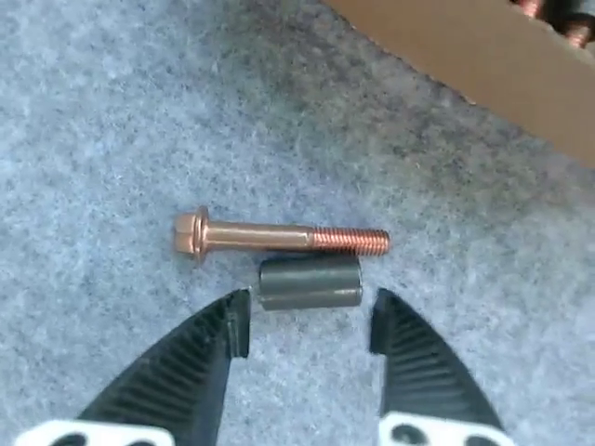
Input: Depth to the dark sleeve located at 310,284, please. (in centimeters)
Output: roughly 14.9 cm
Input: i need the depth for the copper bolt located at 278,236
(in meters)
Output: roughly 0.150 m
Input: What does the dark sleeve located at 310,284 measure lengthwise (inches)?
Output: roughly 1.4 in
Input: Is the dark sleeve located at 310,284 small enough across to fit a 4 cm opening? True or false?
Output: true
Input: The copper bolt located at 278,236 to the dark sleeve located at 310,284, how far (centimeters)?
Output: roughly 2.1 cm
